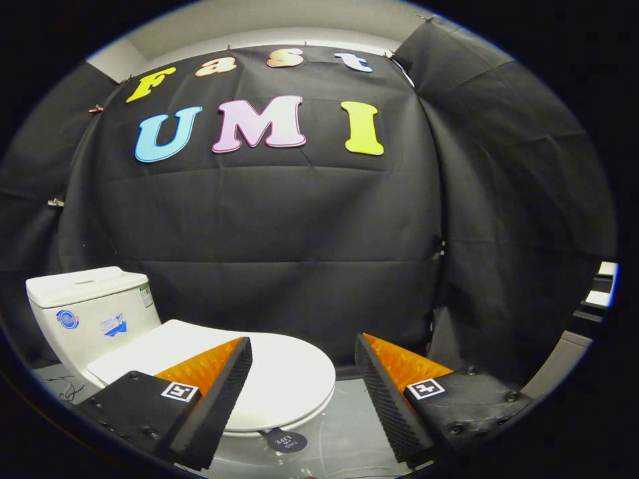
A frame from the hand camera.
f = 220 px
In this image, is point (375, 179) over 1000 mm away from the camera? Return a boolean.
false

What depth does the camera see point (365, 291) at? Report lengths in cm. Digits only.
74.5

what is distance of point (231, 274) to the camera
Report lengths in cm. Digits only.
66.8

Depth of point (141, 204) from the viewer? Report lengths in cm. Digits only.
61.2

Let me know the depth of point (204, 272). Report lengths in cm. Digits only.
65.1

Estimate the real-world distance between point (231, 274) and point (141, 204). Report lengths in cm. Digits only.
48.1

